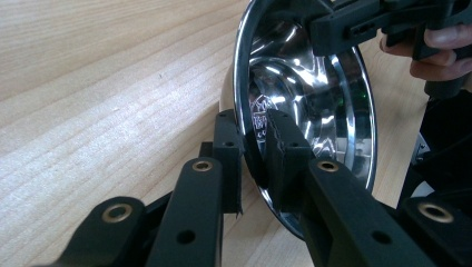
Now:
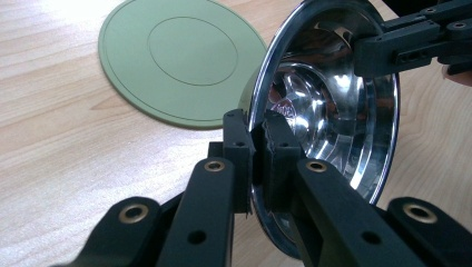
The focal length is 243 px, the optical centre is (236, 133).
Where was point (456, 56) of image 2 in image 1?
moved
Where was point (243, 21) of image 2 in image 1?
out of view
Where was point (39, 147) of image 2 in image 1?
out of view
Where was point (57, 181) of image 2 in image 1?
out of view
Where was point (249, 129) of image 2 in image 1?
moved
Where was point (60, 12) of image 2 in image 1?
out of view
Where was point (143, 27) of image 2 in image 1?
out of view
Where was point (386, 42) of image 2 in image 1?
moved
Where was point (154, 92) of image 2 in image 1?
out of view
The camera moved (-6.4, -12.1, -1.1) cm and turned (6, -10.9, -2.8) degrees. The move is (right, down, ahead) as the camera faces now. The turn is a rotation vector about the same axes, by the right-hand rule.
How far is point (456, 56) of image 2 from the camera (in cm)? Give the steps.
Same point in image 1: it moved, so can't triangulate
Estimated depth: about 13.1 cm
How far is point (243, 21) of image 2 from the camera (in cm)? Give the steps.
Same point in image 1: out of view, so can't triangulate
Estimated depth: about 26.5 cm
